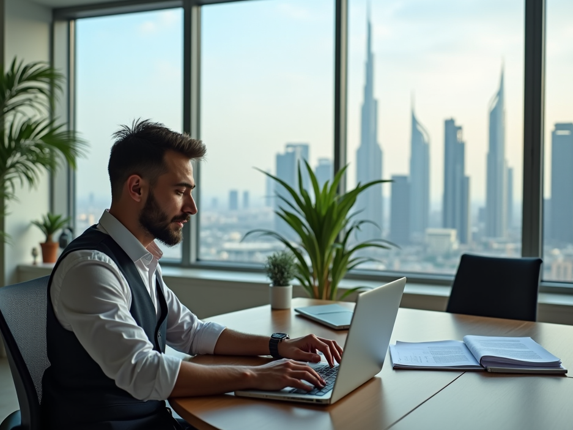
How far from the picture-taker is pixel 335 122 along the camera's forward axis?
4.44m

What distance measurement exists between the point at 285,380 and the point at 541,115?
3035 millimetres

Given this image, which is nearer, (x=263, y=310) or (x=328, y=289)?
(x=263, y=310)

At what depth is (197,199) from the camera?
499 cm

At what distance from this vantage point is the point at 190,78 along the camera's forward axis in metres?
4.93

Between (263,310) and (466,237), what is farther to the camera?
(466,237)

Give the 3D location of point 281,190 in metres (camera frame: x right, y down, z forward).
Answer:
(-0.04, -0.19, 4.71)

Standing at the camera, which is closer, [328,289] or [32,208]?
[328,289]

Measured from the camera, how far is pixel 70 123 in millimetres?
5556

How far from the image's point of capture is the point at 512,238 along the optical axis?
13.1 feet

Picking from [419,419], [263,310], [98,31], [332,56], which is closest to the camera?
[419,419]

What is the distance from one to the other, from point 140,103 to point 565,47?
3.24 m

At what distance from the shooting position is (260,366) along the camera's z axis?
1.55 metres

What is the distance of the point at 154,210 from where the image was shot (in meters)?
1.72

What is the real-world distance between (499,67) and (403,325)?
7.73 ft

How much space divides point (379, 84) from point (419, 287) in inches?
56.6

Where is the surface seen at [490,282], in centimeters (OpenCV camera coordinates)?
(94, 31, 289)

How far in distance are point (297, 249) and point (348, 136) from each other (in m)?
1.10

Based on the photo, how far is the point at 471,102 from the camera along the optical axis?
4.09 metres

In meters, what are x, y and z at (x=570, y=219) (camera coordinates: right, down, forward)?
(1.75, 0.03, 3.85)

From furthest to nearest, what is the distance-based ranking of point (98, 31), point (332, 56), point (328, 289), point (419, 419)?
point (98, 31), point (332, 56), point (328, 289), point (419, 419)

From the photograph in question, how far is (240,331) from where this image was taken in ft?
7.14

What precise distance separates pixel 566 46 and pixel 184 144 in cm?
302
